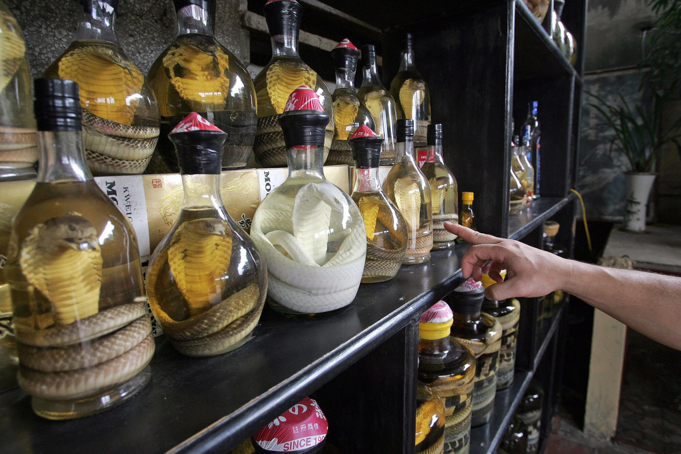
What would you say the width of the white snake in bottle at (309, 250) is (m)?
0.130

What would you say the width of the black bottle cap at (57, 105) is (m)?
0.040

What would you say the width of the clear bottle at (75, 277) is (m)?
0.114

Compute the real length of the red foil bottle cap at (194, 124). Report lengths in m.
0.049

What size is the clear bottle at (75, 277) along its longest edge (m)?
0.292

